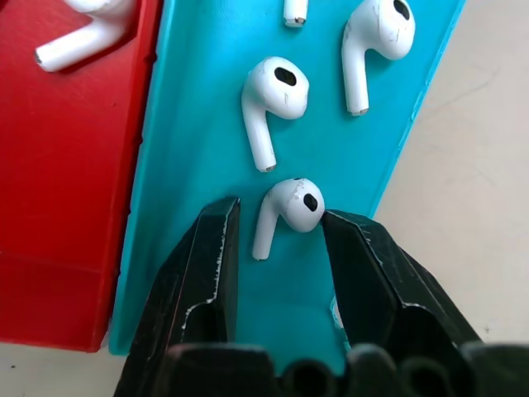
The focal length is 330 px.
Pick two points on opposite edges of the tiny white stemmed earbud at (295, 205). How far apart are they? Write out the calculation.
True size ~ 2.4 cm
Endpoints: (255, 231), (320, 190)
Size in the image = sqrt((320 - 255)**2 + (231 - 190)**2) = 77 px
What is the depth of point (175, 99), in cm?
8.7
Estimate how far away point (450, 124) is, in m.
0.11
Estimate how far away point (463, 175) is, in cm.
12.0
